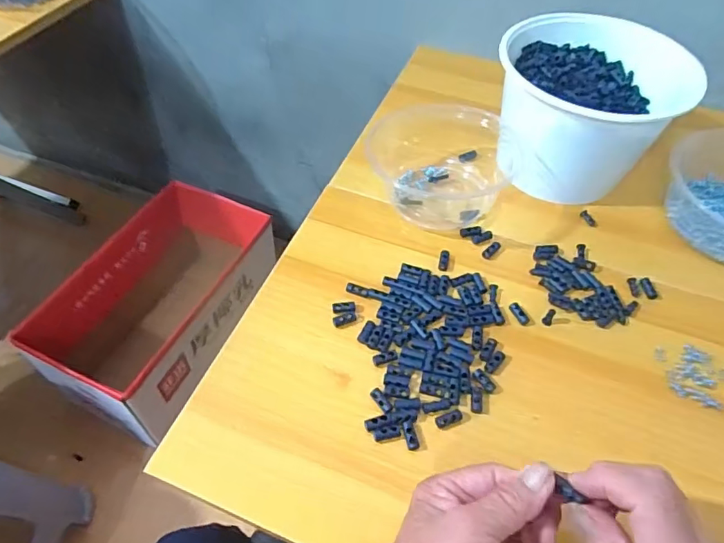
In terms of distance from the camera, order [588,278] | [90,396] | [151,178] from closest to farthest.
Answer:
1. [588,278]
2. [90,396]
3. [151,178]

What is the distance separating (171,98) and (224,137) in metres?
0.11

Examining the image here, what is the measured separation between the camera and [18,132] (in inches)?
45.55

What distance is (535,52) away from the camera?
0.47m

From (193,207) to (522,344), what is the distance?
0.69m

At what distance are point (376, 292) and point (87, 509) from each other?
61.3cm

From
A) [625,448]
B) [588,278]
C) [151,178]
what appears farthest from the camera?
[151,178]

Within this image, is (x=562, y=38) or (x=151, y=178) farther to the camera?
(x=151, y=178)

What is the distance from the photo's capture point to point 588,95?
17.67 inches

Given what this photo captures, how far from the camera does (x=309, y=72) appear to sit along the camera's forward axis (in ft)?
2.35

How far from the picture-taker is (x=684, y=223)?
44.3cm

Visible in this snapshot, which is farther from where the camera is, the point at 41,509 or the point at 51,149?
the point at 51,149

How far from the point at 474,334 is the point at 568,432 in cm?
9.2

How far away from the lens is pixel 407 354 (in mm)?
370

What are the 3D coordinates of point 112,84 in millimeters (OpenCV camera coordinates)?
(-485, -362, 965)

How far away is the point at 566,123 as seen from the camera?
0.41m

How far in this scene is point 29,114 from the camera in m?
1.09

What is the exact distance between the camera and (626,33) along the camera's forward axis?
461mm

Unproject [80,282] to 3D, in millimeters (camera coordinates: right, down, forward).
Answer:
(-432, 18, 762)

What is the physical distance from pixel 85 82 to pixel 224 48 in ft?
1.35

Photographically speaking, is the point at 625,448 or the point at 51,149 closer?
the point at 625,448

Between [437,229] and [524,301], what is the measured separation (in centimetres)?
10.0

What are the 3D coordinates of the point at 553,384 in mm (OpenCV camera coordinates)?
(138, 82, 366)
